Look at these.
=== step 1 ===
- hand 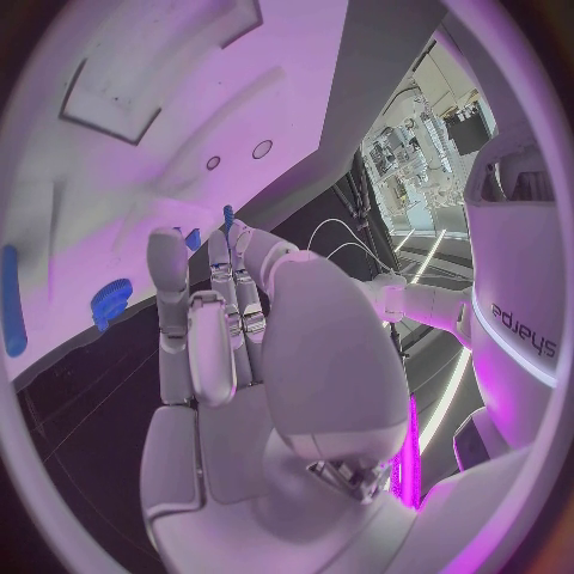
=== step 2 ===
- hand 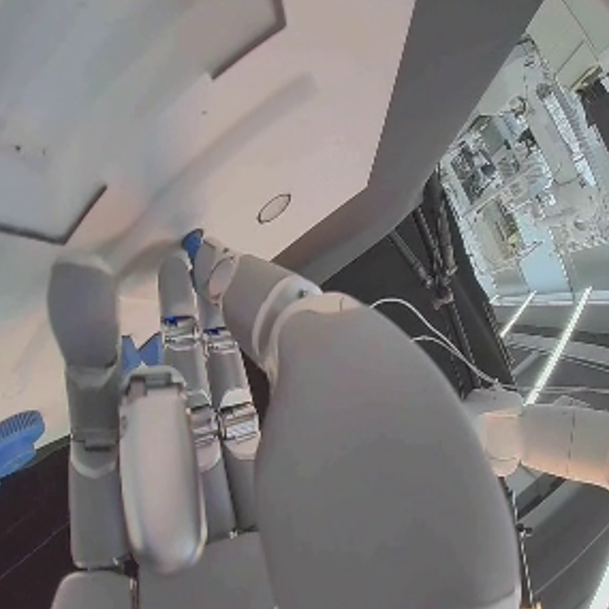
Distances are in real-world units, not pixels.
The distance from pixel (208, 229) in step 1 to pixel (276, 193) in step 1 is 147 millimetres.
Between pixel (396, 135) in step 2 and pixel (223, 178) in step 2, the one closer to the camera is pixel (223, 178) in step 2.
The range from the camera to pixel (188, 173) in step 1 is 100 millimetres.
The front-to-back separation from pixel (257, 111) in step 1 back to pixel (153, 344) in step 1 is 556 millimetres.
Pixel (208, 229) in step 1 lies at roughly 220 millimetres from the camera.
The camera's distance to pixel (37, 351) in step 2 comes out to 99 millimetres.
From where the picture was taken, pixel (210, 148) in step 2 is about 89 millimetres away.
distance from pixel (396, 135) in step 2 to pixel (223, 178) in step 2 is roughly 145 millimetres
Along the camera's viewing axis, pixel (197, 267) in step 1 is 384 millimetres out.
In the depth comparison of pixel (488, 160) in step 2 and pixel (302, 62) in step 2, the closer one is pixel (302, 62) in step 2.
